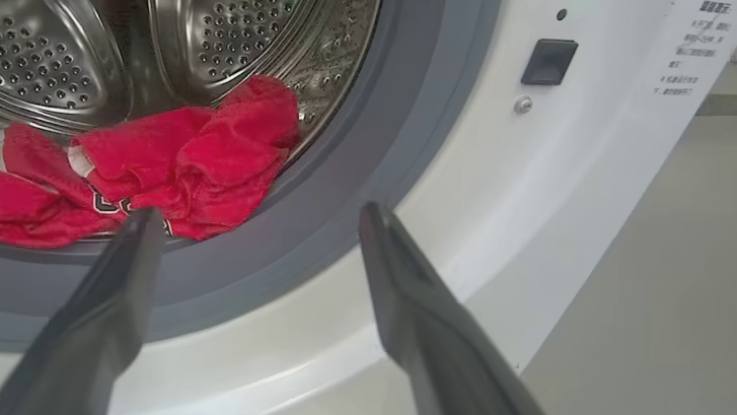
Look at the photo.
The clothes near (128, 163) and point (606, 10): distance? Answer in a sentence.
My estimate is 27.0cm.

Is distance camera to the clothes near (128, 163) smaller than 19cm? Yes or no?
No.

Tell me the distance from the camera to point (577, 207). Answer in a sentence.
I'd say 30.7cm.

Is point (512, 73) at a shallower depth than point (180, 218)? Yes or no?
Yes.

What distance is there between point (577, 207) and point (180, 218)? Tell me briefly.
Around 23.3cm.

